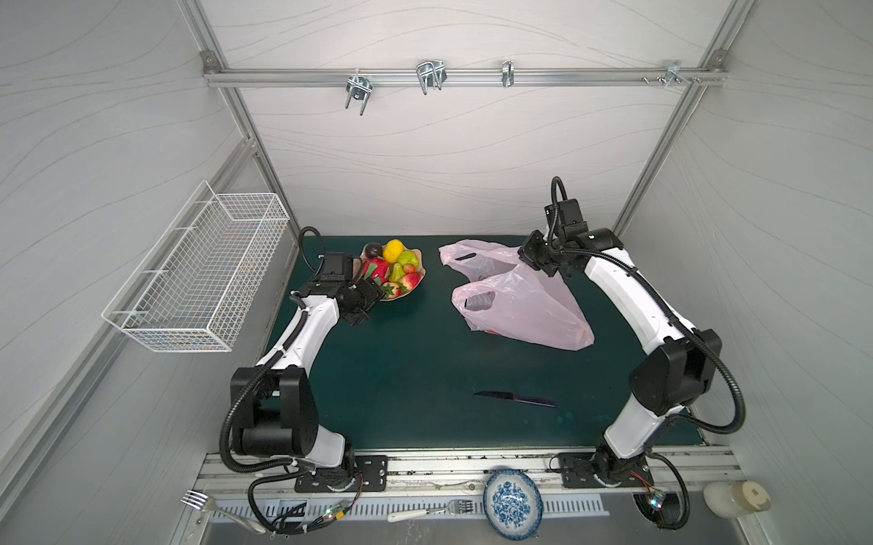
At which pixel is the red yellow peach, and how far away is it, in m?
(413, 278), 1.030 m
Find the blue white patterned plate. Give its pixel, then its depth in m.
(513, 504), 0.708 m
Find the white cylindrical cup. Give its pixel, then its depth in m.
(729, 499), 0.666 m
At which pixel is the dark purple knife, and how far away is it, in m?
(520, 398), 0.869 m
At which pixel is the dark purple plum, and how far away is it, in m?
(373, 250), 1.091 m
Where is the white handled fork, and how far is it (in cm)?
(454, 506), 71.4 cm
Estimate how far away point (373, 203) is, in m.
1.155
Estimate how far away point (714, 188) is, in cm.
84.0
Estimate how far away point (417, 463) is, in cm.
77.0
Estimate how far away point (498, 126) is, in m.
0.949
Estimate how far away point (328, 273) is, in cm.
69.2
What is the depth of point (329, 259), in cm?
70.7
